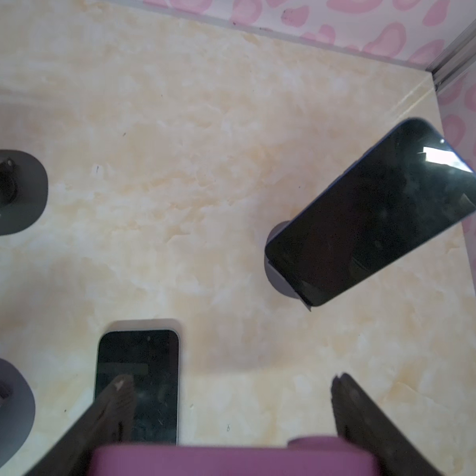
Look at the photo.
Q1. Compared to 15 cm, is the phone at column 410, row 189 wider? Return a boolean.
A1. False

Q2. How far does the phone at column 410, row 189 lie from the point of view of this shot? Measure in cm.
A2. 17.8 cm

